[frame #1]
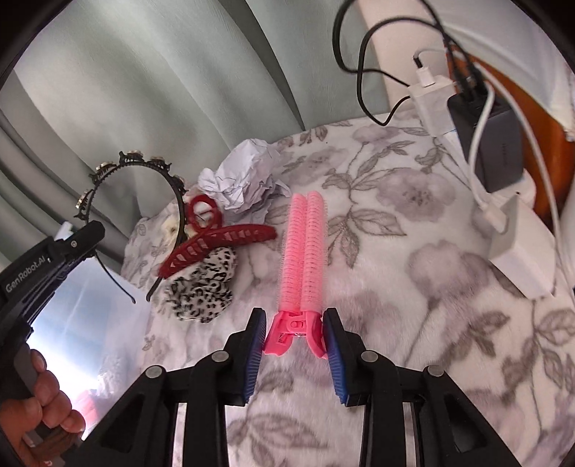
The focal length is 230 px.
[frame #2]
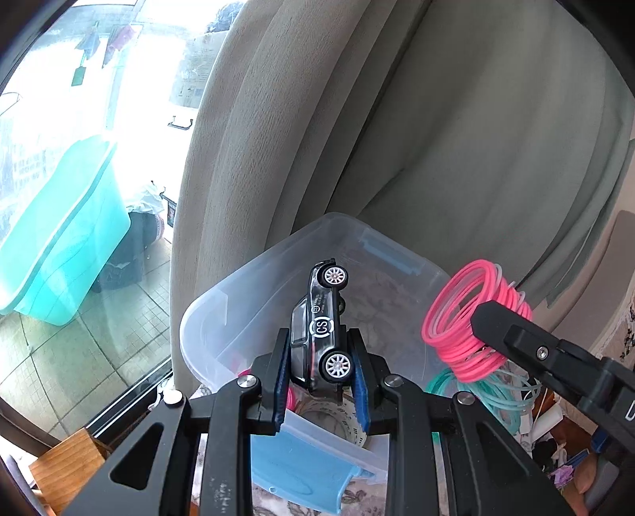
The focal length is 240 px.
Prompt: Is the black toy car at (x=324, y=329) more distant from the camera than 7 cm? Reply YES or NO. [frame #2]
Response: YES.

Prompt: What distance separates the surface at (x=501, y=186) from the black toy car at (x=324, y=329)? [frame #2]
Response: 47.9 cm.

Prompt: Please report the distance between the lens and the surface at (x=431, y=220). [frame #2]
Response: 45.0 cm.

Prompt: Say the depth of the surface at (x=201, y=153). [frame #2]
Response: 18.4 cm.

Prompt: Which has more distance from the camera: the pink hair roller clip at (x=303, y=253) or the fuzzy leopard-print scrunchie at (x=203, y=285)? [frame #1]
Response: The fuzzy leopard-print scrunchie.

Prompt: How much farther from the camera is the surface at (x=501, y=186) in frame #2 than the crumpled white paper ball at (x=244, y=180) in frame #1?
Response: 15.7 cm.

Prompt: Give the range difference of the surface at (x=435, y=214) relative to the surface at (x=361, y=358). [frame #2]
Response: 34.5 cm.

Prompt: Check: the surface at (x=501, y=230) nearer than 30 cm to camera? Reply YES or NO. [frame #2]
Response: NO.

